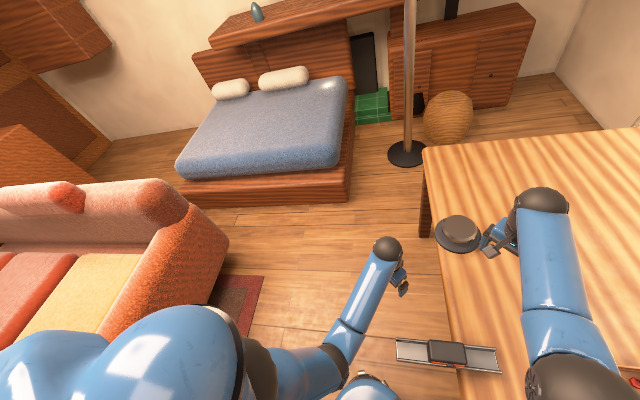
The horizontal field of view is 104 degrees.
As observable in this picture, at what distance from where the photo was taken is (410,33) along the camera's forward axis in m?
1.531

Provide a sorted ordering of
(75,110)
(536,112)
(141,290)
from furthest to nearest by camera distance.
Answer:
1. (75,110)
2. (536,112)
3. (141,290)

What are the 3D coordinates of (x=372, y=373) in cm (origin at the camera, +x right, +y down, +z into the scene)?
(28.5, 94.1, 136.3)

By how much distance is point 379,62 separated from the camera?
8.721ft

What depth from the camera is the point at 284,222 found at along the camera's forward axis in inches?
85.45

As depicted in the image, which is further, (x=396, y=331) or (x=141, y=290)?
(x=396, y=331)

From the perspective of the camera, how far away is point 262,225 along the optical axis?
2212mm

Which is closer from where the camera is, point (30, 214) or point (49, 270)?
point (30, 214)

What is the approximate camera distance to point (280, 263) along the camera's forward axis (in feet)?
6.329

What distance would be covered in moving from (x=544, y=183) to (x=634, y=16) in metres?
1.839

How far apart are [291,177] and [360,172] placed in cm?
65.4

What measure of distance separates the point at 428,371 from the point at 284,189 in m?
1.514

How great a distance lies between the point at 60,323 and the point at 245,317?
0.965m

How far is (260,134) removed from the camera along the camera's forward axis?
216.7 centimetres

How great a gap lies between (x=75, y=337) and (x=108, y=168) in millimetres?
4399

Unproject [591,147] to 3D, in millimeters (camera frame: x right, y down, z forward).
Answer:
(1082, -209, 1002)

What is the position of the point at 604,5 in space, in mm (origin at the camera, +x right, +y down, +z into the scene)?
(2144, -1466, 1895)

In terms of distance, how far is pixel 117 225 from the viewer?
147.9 cm

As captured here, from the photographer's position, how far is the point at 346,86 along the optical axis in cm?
247.5

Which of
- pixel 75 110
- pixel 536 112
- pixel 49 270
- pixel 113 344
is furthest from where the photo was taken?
pixel 75 110

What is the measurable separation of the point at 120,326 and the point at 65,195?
0.770 metres

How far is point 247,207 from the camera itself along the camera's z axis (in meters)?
2.398

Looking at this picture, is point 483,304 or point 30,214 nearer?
point 483,304
